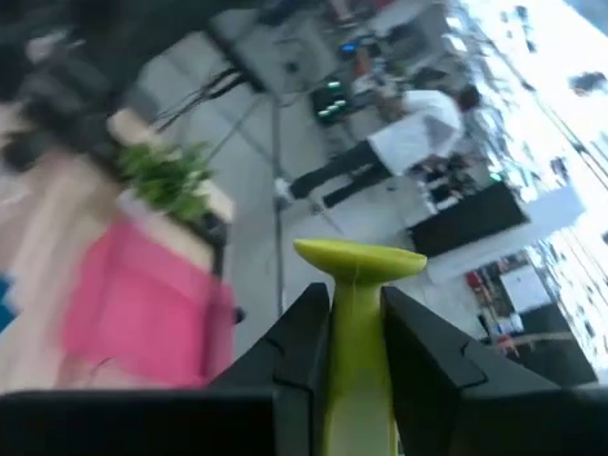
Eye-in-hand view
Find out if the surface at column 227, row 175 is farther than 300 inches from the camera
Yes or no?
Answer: no
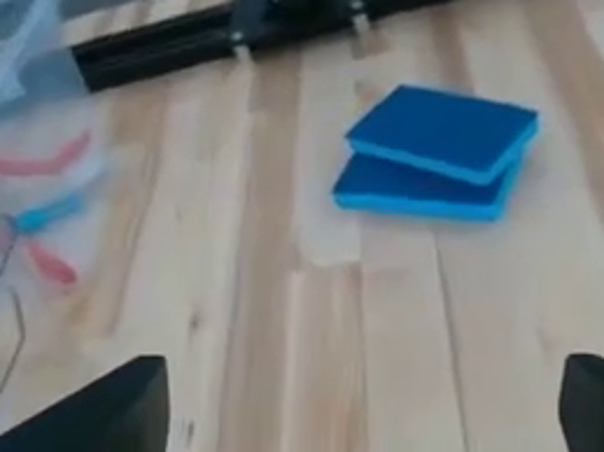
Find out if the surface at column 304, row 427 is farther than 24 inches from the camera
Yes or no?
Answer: no
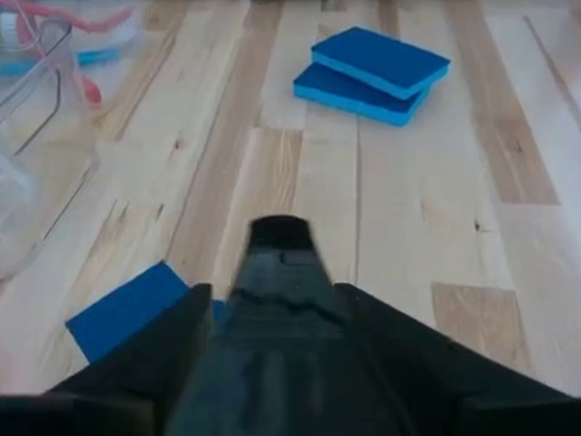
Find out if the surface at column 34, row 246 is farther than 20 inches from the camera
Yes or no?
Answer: no
